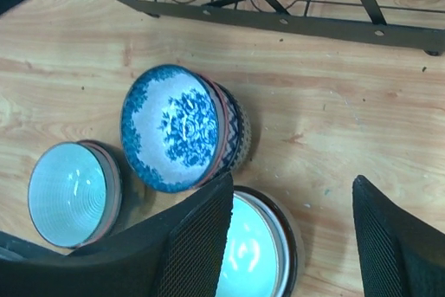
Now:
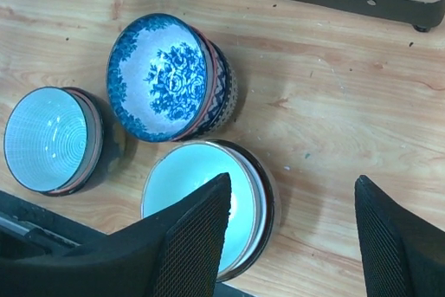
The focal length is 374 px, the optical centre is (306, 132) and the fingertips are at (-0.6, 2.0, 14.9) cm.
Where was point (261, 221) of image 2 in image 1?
[285, 268]
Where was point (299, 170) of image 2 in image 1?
[319, 207]
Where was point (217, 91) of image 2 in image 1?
[230, 137]
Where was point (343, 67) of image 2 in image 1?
[356, 98]
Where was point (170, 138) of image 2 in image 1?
[187, 187]
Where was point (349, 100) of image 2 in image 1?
[365, 131]
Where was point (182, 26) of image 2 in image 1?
[189, 74]
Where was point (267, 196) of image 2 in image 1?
[289, 242]
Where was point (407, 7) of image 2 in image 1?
[416, 35]
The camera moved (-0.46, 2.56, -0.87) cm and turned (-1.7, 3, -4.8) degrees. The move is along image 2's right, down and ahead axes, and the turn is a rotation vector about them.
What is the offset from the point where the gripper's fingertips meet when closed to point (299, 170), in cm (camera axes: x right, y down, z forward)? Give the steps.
Same point in image 1: (319, 207)
Lens distortion: small
Corrected for the turn = (319, 207) rotated by (1.7, -3, 4.8) degrees = (294, 196)
Parallax in y = 196 - 170 = 26 px
Pixels from centre = 196 - 132 = 64 px
Depth = (focal length × move down - pixels from centre × move ahead) / parallax = (374 × 2.56 - 64 × (-0.87)) / 26 = (957.44 - (-55.68)) / 26 = 1013.12 / 26 = 39.0 cm
Right of the camera = (x - centre x) × depth / focal length = (299 - 306) × 39.0 / 374 = -0.7 cm
Down from the camera = (y - centre y) × depth / focal length = (170 - 132) × 39.0 / 374 = 4.0 cm
Offset = (right, down, depth) - fingertips = (-0.7, 4.0, 39.0) - (-0.6, 2.0, 14.9) = (-0.1, 2.0, 24.1) cm
Is that point where the fingertips would close? no
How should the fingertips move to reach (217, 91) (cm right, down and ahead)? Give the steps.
Same point in image 1: (230, 137)
Lens distortion: small
Corrected for the turn = (230, 137) rotated by (1.7, -3, 4.8) degrees = (210, 119)
Parallax in y = 119 - 91 = 28 px
Pixels from centre = 119 - 132 = -13 px
Depth = (focal length × move down - pixels from centre × move ahead) / parallax = (374 × 2.56 - (-13) × (-0.87)) / 28 = (957.44 - 11.31) / 28 = 946.13 / 28 = 33.8 cm
Right of the camera = (x - centre x) × depth / focal length = (217 - 306) × 33.8 / 374 = -8.0 cm
Down from the camera = (y - centre y) × depth / focal length = (91 - 132) × 33.8 / 374 = -3.7 cm
Offset = (right, down, depth) - fingertips = (-8.0, -3.7, 33.8) - (-0.6, 2.0, 14.9) = (-7.4, -5.7, 18.9) cm
Is that point where the fingertips would close? no
